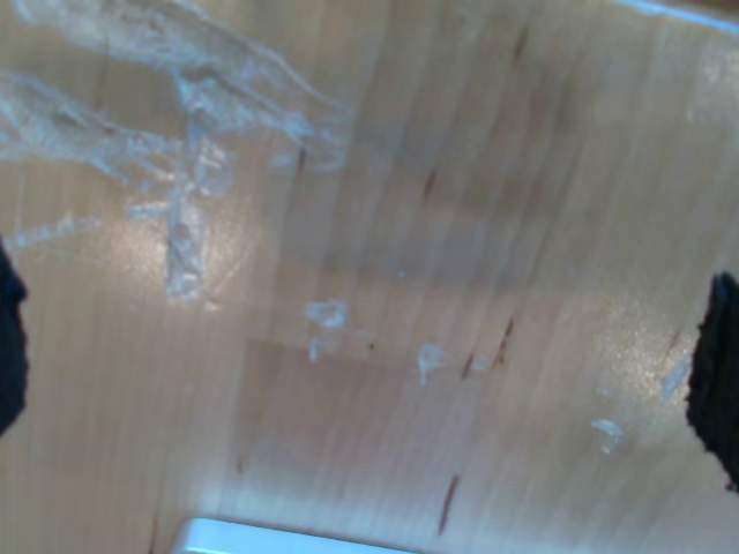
camera depth of the point at (699, 84) ... 3.9 inches
the point at (431, 211) depth from viewpoint ... 4.3 inches
Euclidean distance the point at (140, 417) to the point at (699, 84) ... 4.3 inches
depth to the point at (618, 92) ... 3.9 inches
distance camera to the point at (586, 353) ... 4.7 inches
distance between the point at (431, 211) and the point at (281, 232) ... 1.0 inches
